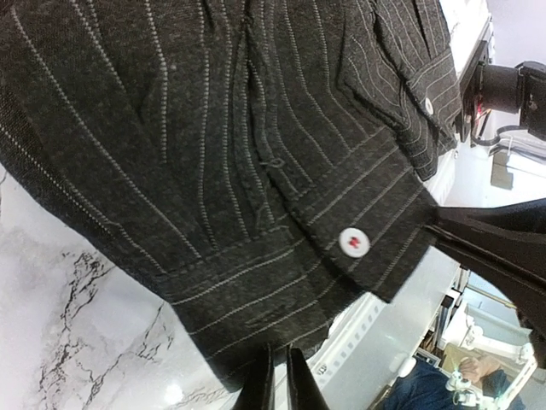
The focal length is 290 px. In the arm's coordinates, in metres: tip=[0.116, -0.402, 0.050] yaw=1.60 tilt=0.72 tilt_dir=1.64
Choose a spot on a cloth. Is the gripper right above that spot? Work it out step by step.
Cloth: at (209, 138)
Spot straight below the gripper: (278, 358)
Gap right in the image ~ -0.003 m
Gap up in the image ~ 0.073 m
Image right, in the arm's axes = (cos(yaw), sin(yaw)) = (cos(1.60), sin(1.60)) = (-0.029, 1.000)
Image up, in the arm's axes = (-sin(yaw), cos(yaw)) = (-1.000, -0.029)
Move = gap right * image right + gap up * image up = -0.003 * (-0.029, 1.000) + 0.073 * (-1.000, -0.029) = (-0.073, -0.005) m
Goal = tip + move = (0.116, -0.402) + (-0.073, -0.005) = (0.043, -0.407) m
Distance to move = sqrt((-0.073)**2 + (-0.005)**2) = 0.073 m
Lined up (within 0.02 m)? 0.073 >= 0.02, so no
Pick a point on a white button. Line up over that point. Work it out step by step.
White button: at (353, 239)
Spot straight below the gripper: (278, 358)
Gap right in the image ~ 0.039 m
Gap up in the image ~ 0.034 m
Image right, in the arm's axes = (cos(yaw), sin(yaw)) = (cos(1.60), sin(1.60)) = (-0.029, 1.000)
Image up, in the arm's axes = (-sin(yaw), cos(yaw)) = (-1.000, -0.029)
Move = gap right * image right + gap up * image up = 0.039 * (-0.029, 1.000) + 0.034 * (-1.000, -0.029) = (-0.035, 0.038) m
Goal = tip + move = (0.116, -0.402) + (-0.035, 0.038) = (0.081, -0.364) m
Distance to move = sqrt((-0.035)**2 + 0.038**2) = 0.052 m
Lined up before moving (within 0.02 m)? 0.052 >= 0.02, so no
